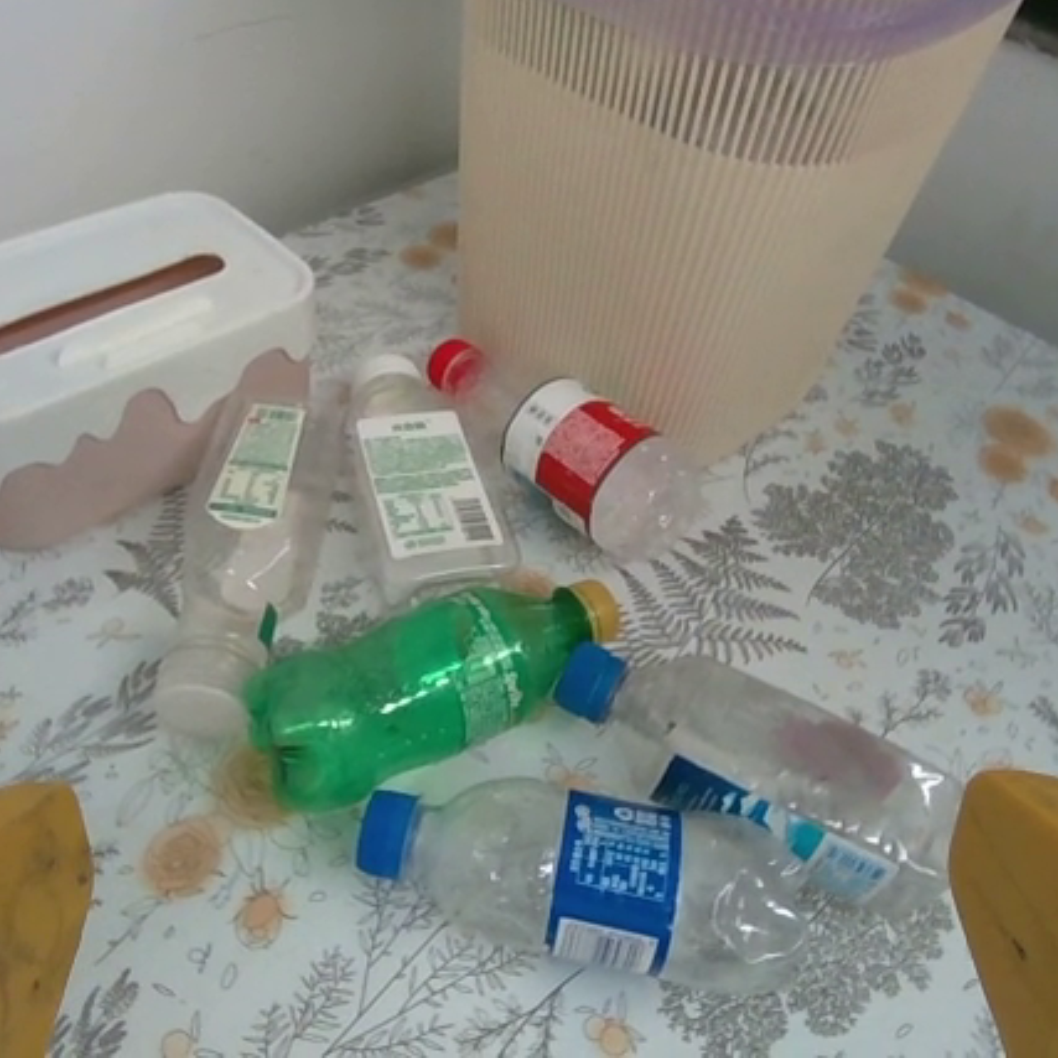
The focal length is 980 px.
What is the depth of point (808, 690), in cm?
46.0
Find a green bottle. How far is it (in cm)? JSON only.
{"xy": [370, 709], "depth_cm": 36.6}
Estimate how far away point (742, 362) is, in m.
0.502
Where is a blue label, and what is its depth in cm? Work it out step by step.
Location: (618, 878)
Edges: (603, 965), (630, 804)
Size in the image = √((630 - 603)² + (965 - 804)²) = 163 px
Actual size ≈ 5.3 cm
Distance = focal length · actual size / size in the image = 980 · 5.3 / 163 = 31.9 cm
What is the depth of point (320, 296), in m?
0.636
